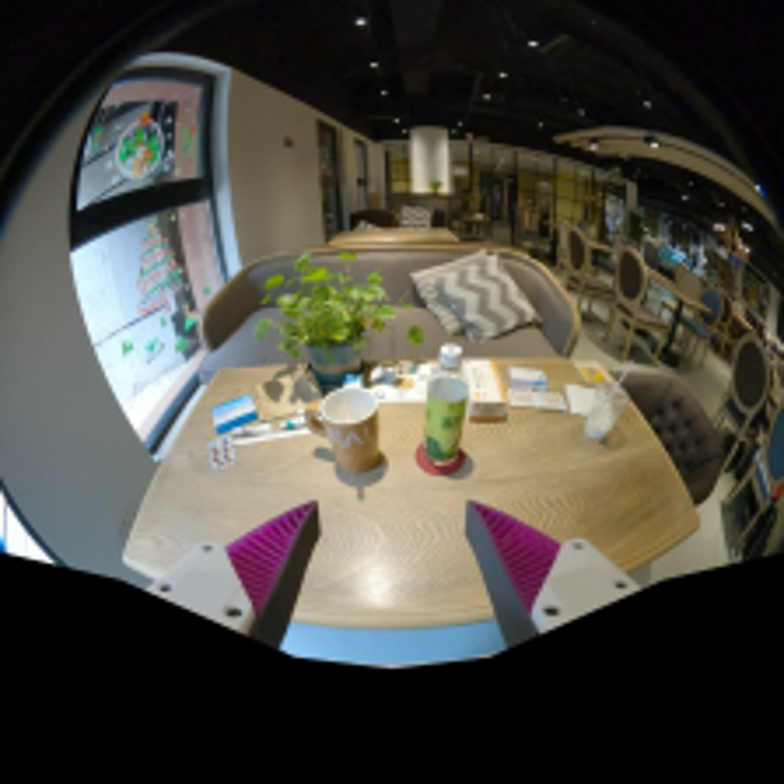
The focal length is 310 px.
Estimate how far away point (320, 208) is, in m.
3.09
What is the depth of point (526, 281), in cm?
141.9
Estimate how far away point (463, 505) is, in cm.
46.1
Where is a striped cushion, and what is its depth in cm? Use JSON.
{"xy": [467, 299], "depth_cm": 134.1}
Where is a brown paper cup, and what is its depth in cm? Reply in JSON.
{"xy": [351, 428], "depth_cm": 44.4}
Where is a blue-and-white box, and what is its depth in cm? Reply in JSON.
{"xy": [229, 418], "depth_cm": 60.0}
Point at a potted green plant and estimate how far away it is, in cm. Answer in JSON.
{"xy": [334, 320], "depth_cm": 60.7}
